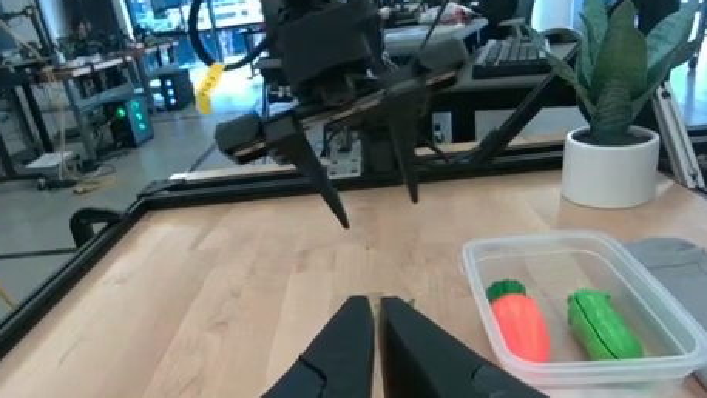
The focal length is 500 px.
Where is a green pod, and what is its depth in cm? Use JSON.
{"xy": [602, 332], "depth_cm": 33.5}
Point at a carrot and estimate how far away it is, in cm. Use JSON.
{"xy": [517, 313], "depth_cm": 34.8}
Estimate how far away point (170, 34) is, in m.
4.67
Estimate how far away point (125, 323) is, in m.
0.48
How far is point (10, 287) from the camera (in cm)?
252.6
